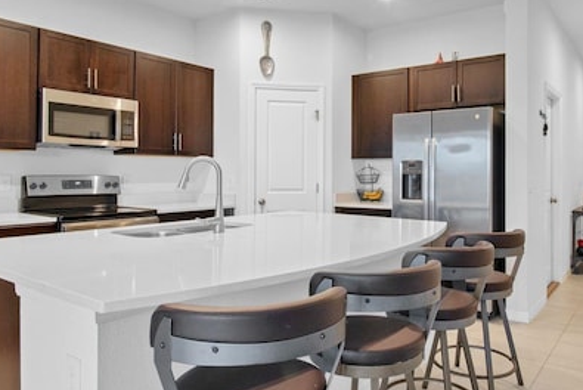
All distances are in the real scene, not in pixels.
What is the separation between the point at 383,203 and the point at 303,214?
2037mm

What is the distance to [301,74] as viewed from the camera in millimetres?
4863

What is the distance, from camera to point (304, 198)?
16.0 feet

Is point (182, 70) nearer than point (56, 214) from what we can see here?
No

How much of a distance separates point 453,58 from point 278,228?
2.99 meters

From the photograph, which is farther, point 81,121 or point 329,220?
point 81,121

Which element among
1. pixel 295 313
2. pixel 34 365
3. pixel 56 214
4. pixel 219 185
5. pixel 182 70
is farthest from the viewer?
pixel 182 70

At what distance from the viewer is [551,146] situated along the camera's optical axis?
4.77 metres

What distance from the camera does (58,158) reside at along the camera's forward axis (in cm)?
414

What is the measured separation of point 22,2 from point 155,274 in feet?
11.4

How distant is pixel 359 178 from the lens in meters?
5.18

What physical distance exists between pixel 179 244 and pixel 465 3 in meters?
3.77

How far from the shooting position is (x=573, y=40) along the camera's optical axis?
5454mm

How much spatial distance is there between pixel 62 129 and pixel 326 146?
2.31 meters

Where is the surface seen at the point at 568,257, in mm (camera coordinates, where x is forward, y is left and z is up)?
(5565, -3312, -748)

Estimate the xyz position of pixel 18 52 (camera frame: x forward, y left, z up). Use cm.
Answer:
(362, 189, 100)

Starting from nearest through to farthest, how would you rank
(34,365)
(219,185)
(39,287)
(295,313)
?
(295,313) < (39,287) < (34,365) < (219,185)

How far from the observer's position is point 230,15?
15.9 ft

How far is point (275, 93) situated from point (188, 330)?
4.03 m

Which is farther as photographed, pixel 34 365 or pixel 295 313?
pixel 34 365

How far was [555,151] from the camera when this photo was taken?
4875mm

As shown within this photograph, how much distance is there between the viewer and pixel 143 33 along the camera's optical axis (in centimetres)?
476

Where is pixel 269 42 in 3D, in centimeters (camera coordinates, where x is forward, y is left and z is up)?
(479, 20, 149)
